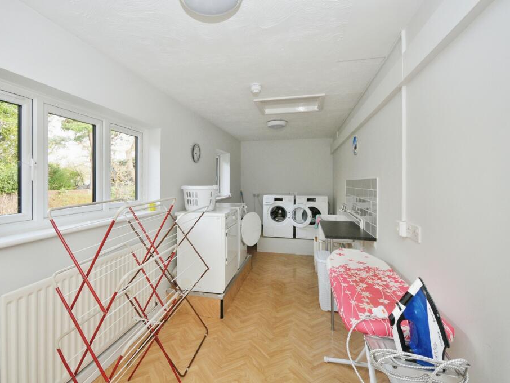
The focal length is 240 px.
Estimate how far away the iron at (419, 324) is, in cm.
88.3
